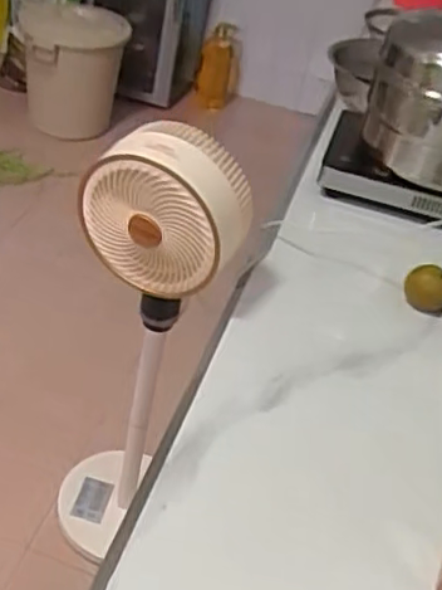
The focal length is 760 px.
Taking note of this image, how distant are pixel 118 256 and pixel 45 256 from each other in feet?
3.949

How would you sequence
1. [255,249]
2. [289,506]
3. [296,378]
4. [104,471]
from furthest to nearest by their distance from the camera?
[104,471] → [255,249] → [296,378] → [289,506]

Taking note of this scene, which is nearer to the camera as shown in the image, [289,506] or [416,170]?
[289,506]

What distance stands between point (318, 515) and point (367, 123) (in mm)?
779

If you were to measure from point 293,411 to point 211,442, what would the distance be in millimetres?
122

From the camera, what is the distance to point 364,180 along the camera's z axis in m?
1.382

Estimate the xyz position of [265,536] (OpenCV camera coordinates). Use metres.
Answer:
(0.052, 0.283, 0.885)

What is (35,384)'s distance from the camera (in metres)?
1.929

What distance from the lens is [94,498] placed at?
1.608m

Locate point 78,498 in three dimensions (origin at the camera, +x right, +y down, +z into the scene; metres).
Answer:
(-0.308, 0.441, 1.601)

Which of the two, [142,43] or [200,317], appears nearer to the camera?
[200,317]

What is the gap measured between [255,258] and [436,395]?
350 mm

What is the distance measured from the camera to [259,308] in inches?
45.15

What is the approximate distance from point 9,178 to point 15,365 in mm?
838

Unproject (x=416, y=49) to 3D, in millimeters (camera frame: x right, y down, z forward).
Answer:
(318, -402, 1303)

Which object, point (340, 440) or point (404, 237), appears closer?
point (340, 440)

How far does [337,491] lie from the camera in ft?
2.996

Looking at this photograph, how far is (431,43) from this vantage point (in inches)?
49.39

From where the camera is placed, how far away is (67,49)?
2.461 metres

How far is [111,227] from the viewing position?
107.5cm

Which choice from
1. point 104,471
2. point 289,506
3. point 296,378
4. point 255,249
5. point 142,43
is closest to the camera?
point 289,506

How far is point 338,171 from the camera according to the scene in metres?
1.396

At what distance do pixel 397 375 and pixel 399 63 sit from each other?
0.567 m
